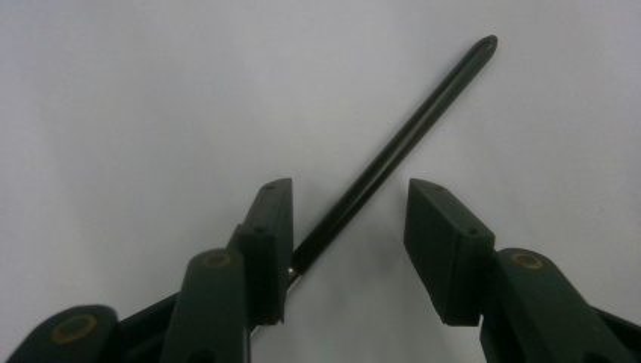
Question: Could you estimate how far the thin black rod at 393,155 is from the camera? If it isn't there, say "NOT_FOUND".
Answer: 10.9 cm

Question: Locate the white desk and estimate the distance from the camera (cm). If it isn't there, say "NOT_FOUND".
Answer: 114,91, 11.5 cm

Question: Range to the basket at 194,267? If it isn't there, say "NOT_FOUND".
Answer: NOT_FOUND

